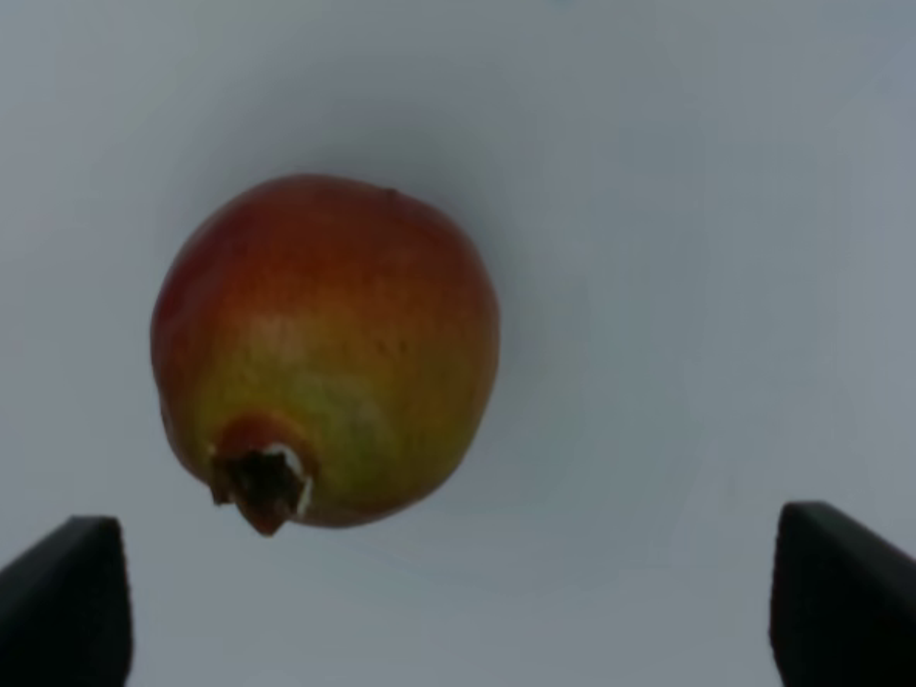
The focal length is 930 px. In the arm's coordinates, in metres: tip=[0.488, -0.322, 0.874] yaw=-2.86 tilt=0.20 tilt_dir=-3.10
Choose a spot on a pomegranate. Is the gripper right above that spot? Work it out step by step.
Pomegranate: at (327, 350)
Where the gripper would land: (374, 334)
Offset right in the image ~ -0.010 m
Offset up in the image ~ -0.001 m
Image right, in the arm's axes = (cos(yaw), sin(yaw)) = (cos(-2.86), sin(-2.86)) = (-0.961, -0.278)
Image up, in the arm's axes = (-sin(yaw), cos(yaw)) = (0.278, -0.961)
Move = offset right * image right + offset up * image up = -0.010 * (-0.961, -0.278) + (-0.001) * (0.278, -0.961) = (0.009, 0.004) m
New position = tip + move = (0.488, -0.322) + (0.009, 0.004) = (0.497, -0.318) m
Length of the move = sqrt(0.009**2 + 0.004**2) = 0.010 m
Lined up (within 0.02 m)? 0.010 < 0.02, so yes
